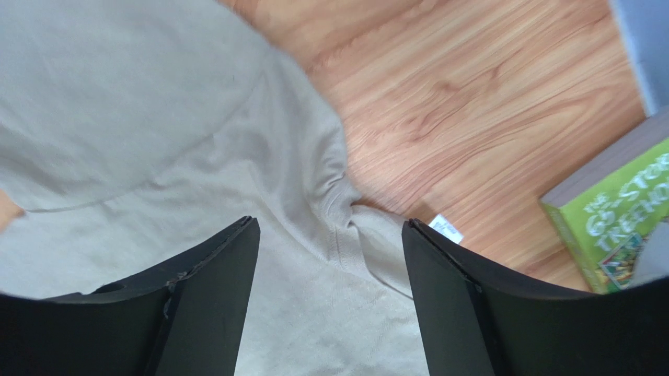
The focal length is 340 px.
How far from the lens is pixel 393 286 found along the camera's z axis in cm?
28.6

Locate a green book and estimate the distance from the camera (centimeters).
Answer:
(620, 227), 27.1 centimeters

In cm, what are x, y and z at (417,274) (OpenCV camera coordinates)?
(3.2, 3.2, 12.5)

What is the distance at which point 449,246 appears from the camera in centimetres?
11.0

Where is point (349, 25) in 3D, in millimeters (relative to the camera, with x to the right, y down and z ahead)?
(13, -114, 235)

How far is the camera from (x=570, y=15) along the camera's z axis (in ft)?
0.82

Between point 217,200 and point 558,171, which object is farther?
point 558,171

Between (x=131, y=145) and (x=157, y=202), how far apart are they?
0.04 m

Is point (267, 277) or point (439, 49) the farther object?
point (267, 277)

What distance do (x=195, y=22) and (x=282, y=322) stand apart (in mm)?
238

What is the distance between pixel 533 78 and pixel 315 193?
19.2 centimetres

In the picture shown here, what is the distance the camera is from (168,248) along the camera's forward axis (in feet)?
0.84

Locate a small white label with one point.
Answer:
(444, 228)

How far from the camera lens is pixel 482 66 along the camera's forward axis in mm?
253

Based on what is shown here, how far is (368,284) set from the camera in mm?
284

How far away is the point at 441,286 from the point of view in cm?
9.7

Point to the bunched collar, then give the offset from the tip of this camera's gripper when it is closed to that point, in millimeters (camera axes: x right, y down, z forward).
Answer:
(345,207), offset (13, -1, 116)

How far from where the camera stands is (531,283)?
0.08 m

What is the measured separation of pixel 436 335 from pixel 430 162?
181 millimetres
